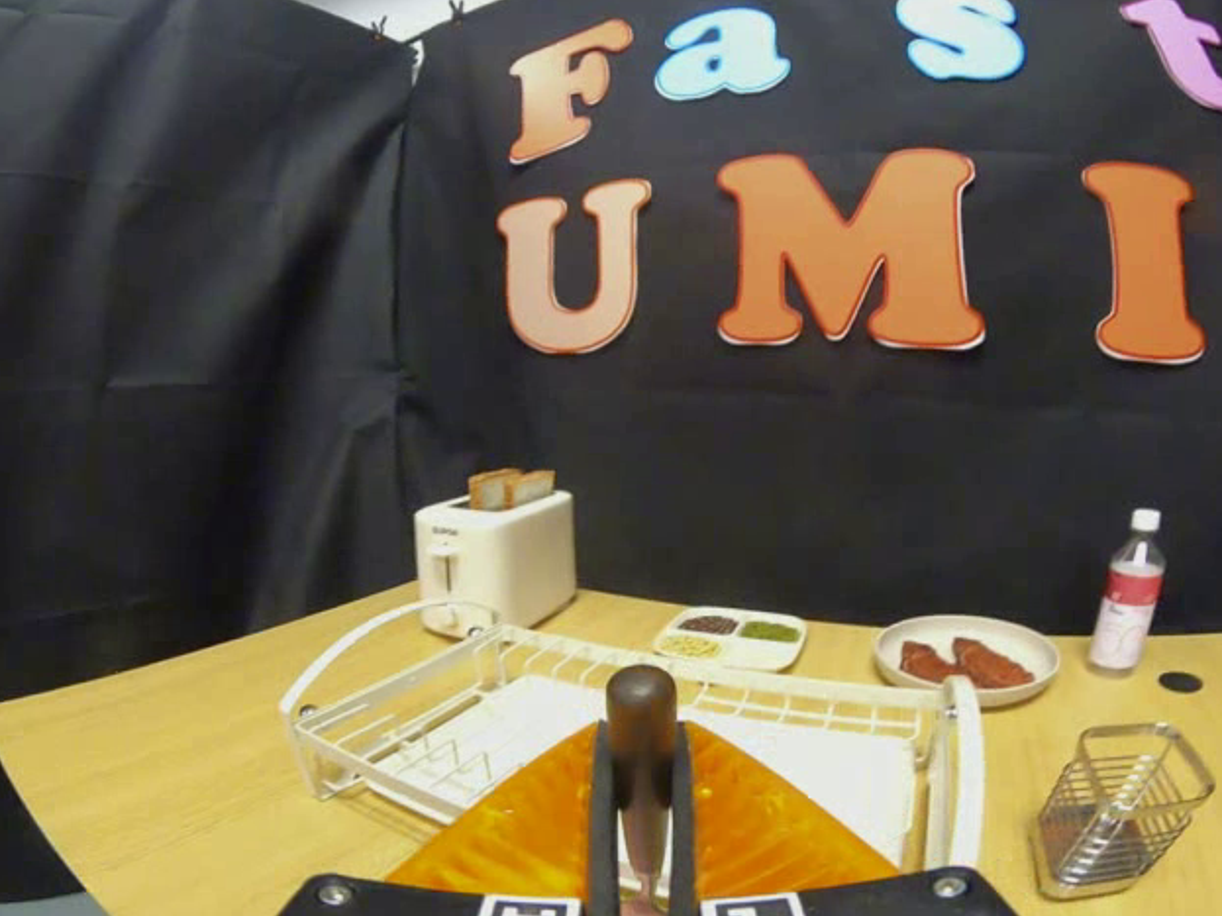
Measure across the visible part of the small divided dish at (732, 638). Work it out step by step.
Real size: about 14.7 cm
Edge pixels: (661, 630), (803, 647)
Apparent size = sqrt((803 - 661)^2 + (647 - 630)^2) = 143 px
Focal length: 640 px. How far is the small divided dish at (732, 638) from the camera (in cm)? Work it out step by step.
Depth = focal length * real size / apparent size = 640 * 14.7 / 143 = 65.8 cm
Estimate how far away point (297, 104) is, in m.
0.85
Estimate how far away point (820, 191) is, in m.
0.72
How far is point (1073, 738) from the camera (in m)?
0.37
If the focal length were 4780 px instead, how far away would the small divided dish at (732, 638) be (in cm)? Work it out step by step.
Depth = focal length * real size / apparent size = 4780 * 14.7 / 143 = 491.4 cm
